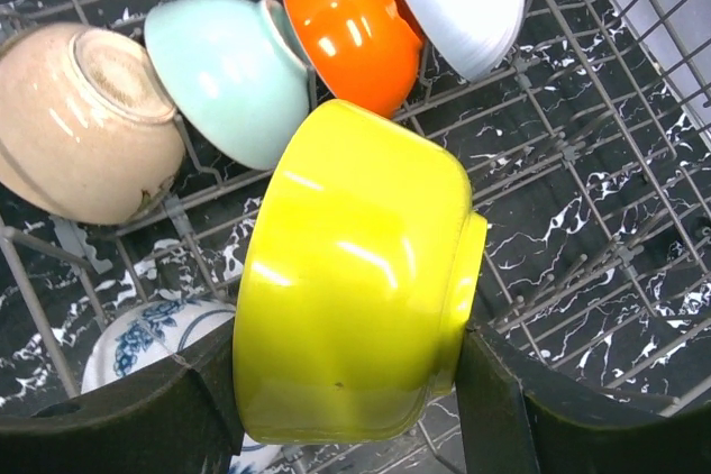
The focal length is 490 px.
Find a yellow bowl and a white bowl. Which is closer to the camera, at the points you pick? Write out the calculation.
Yellow bowl: at (367, 240), depth ~ 11.4 cm
White bowl: at (163, 325), depth ~ 24.0 cm
Depths: 11.4 < 24.0
Closer: yellow bowl
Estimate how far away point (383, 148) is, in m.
0.127
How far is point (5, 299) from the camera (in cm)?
34.9
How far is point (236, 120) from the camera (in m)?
0.285
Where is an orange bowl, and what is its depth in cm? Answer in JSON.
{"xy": [357, 30], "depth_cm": 30.3}
